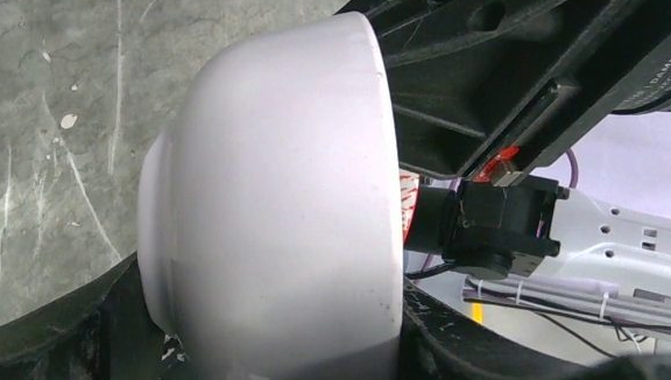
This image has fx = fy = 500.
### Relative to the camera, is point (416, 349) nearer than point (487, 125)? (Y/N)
Y

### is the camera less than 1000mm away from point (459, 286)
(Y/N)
Y

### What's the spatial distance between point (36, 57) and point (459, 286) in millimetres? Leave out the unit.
683

